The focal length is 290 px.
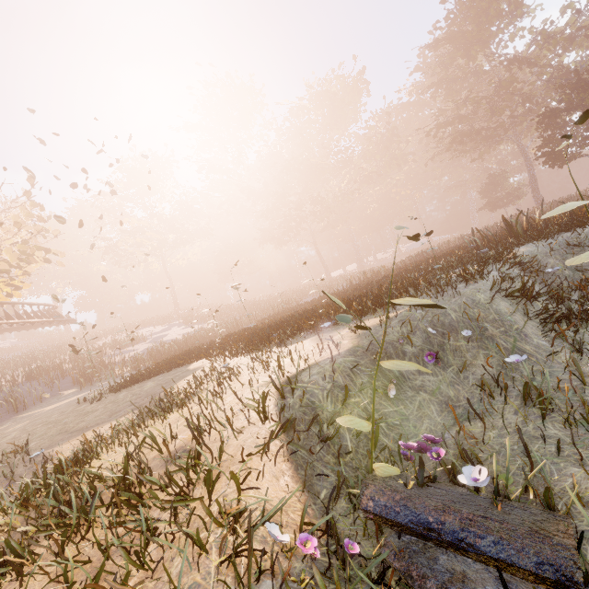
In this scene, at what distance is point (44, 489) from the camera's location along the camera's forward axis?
4215 millimetres

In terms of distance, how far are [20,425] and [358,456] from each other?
1537cm

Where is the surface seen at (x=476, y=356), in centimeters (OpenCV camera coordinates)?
(254, 87, 412)

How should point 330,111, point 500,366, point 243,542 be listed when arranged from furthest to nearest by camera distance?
point 330,111 > point 500,366 > point 243,542

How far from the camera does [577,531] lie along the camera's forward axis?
1804 mm

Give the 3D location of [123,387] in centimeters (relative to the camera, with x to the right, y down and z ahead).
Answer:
(-663, 363, 1145)

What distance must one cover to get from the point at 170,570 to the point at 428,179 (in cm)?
7217

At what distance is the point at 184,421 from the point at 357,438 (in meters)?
2.60

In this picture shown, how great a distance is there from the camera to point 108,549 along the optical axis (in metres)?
2.11

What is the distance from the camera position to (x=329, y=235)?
74000 mm

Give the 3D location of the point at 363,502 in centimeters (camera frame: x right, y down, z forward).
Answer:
(44, 131, 185)

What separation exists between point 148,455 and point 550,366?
5.24 metres

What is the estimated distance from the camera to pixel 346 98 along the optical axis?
51812mm

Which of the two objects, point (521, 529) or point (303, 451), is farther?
point (303, 451)

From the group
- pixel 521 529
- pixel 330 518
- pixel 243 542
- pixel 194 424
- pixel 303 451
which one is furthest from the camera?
pixel 194 424

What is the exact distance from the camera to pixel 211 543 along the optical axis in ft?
6.60

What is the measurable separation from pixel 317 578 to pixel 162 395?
772 cm

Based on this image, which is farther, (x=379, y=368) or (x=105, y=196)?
(x=105, y=196)

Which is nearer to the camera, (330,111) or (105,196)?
(105,196)

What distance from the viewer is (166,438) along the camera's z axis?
12.4ft

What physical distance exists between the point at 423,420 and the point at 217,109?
60968mm

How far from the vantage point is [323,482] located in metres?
2.78

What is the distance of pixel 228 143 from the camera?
180 ft
